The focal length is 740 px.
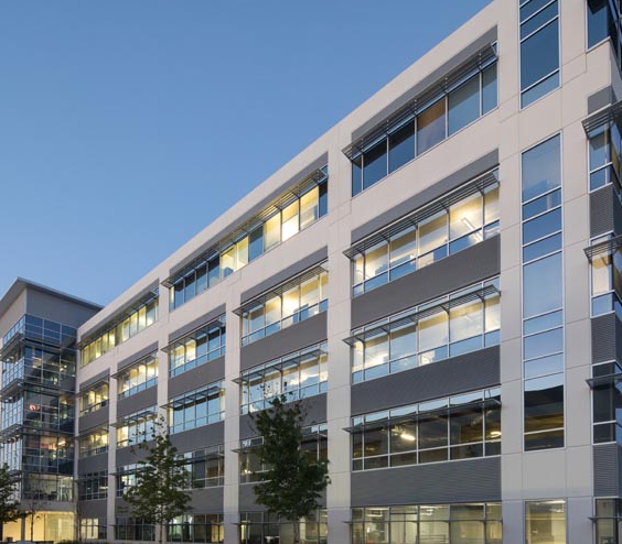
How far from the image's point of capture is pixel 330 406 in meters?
31.3

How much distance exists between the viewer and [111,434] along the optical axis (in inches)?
2154

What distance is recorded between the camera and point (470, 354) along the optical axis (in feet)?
82.1

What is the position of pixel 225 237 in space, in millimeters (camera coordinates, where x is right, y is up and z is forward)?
(-4837, 1969, 41944)

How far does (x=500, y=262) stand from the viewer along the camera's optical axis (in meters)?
24.5

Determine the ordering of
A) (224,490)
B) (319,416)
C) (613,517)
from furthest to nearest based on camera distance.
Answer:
(224,490) > (319,416) > (613,517)

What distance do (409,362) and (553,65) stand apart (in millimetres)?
11561

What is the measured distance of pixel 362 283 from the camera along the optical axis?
30.8 m

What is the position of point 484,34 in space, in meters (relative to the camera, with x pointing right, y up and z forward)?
(6.24, 8.54, 26.41)

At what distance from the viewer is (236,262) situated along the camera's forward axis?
41.1 meters

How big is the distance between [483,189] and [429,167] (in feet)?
9.72

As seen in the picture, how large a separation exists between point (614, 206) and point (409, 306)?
8.66 metres

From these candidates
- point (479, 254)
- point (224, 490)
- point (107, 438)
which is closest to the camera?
point (479, 254)

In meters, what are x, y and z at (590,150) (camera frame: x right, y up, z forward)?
(8.51, 3.71, 22.43)

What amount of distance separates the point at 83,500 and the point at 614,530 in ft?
158

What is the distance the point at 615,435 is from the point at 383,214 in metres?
12.6

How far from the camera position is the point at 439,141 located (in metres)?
27.9

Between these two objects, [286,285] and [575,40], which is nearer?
[575,40]

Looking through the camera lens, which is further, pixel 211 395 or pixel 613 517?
pixel 211 395

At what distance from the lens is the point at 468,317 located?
1004 inches

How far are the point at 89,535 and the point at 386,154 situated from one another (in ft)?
138

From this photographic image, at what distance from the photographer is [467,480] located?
80.4 ft

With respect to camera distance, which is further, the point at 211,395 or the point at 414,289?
the point at 211,395
